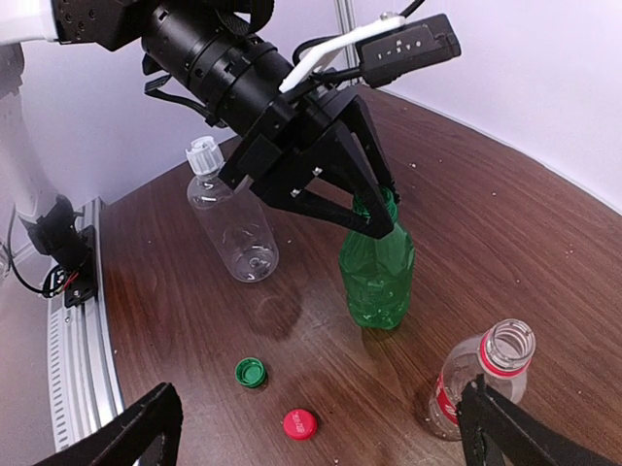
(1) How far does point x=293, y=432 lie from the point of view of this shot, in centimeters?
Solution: That's 25.8 cm.
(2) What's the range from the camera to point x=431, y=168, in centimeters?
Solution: I'd say 50.1 cm.
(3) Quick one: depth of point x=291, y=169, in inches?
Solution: Point x=291, y=169 sits about 7.0 in away.
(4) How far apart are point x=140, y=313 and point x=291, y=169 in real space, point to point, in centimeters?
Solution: It's about 35.1 cm.
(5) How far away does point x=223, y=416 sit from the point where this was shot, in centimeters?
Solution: Somewhere near 28.9 cm.
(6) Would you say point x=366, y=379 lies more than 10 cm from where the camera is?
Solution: Yes.
